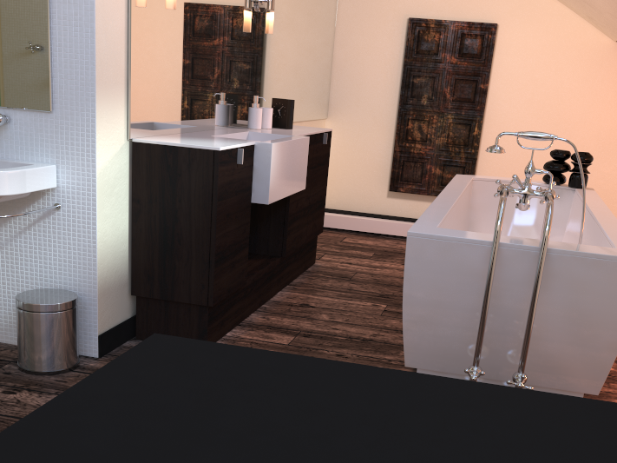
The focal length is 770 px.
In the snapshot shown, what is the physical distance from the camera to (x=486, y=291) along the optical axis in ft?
8.45

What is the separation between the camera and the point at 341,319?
3.79 m

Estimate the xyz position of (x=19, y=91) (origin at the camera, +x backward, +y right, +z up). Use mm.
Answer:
(-2895, -1041, 500)

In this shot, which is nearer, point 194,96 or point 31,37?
point 31,37

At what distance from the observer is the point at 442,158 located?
5921 mm

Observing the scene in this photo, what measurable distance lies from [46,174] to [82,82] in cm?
36

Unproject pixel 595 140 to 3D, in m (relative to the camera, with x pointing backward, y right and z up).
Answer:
(-5.66, 2.12, 0.67)

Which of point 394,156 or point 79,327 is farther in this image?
point 394,156

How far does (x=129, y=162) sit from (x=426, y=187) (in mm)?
3289

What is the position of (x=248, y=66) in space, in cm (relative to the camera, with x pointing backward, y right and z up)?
(-428, -32, 89)

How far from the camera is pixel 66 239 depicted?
9.80ft

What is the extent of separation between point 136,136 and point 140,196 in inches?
9.3

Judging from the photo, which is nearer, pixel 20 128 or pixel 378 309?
pixel 20 128

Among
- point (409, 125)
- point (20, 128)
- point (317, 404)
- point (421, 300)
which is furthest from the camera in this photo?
point (409, 125)

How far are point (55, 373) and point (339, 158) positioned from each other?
145 inches

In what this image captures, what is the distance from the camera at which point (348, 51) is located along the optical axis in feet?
19.8

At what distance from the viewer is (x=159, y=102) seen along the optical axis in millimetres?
3296

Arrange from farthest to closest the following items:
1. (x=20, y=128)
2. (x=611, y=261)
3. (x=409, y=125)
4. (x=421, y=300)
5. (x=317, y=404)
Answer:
(x=409, y=125)
(x=20, y=128)
(x=421, y=300)
(x=611, y=261)
(x=317, y=404)

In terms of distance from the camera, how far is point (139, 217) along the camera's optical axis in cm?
316

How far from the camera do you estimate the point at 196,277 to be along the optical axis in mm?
3151

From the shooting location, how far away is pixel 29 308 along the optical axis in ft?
9.19

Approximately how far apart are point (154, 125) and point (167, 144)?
24 cm

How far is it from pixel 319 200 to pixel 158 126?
1.58 m
